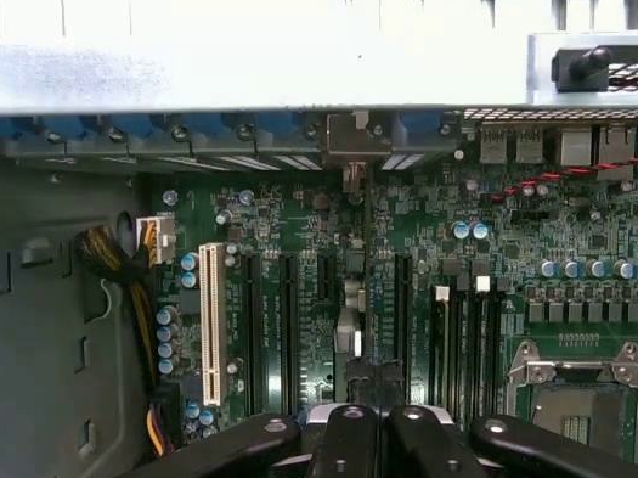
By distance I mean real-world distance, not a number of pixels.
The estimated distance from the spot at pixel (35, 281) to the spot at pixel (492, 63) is 17.6 centimetres.
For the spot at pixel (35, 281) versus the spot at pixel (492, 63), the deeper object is the spot at pixel (35, 281).
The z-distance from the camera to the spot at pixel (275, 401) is 26.7 centimetres.
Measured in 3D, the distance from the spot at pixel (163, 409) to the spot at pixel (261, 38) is 21.3 centimetres.
